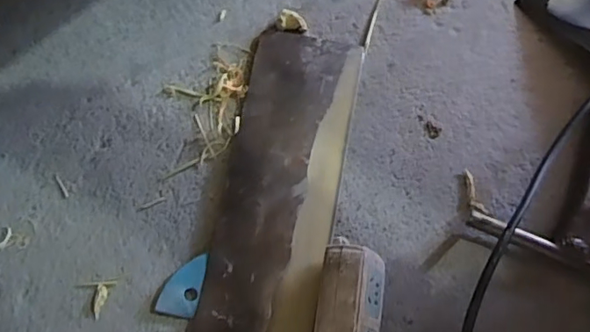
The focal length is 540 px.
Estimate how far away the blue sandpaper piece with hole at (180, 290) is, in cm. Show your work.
Edge pixels: (202, 253), (187, 319)
Physical size ≈ 5.2 cm
Apparent size = √((202 - 187)² + (319 - 253)²) = 68 px
Distance = focal length × physical size / apparent size = 540 × 5.2 / 68 = 41.3 cm
